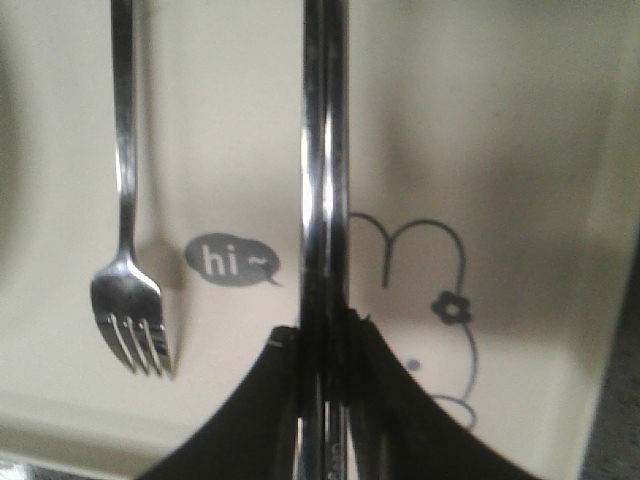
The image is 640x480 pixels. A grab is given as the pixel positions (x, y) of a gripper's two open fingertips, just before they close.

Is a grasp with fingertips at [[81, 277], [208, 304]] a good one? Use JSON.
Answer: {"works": true}

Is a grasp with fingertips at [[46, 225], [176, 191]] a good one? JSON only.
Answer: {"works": false, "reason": "slips"}

